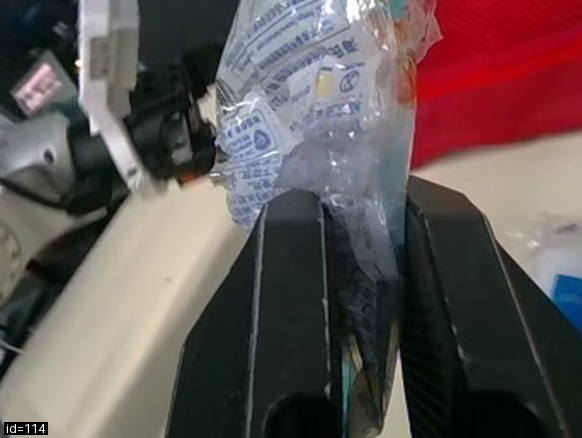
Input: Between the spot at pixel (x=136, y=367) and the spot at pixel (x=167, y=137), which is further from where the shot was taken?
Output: I'd go with the spot at pixel (x=136, y=367).
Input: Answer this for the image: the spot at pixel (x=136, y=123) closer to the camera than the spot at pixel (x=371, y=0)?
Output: no
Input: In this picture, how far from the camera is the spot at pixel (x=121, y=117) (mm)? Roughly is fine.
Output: Estimated at 315 millimetres.
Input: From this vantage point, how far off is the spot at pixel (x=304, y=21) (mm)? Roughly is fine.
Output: The spot at pixel (x=304, y=21) sits about 102 millimetres away.
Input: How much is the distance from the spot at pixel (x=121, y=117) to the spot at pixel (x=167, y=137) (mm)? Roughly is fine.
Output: approx 24 millimetres
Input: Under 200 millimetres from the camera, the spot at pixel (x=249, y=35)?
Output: yes
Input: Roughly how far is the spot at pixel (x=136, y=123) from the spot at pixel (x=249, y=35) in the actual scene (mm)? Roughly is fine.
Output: My estimate is 218 millimetres.
